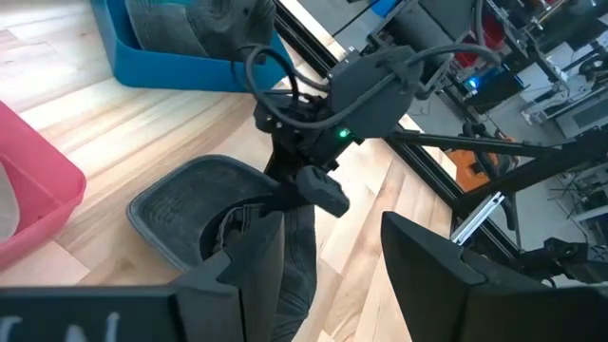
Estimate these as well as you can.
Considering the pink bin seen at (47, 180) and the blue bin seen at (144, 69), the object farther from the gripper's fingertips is the blue bin.
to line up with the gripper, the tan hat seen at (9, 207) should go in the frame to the right.
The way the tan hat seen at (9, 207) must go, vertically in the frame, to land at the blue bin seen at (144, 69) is up.
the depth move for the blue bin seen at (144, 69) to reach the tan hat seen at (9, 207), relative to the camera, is closer
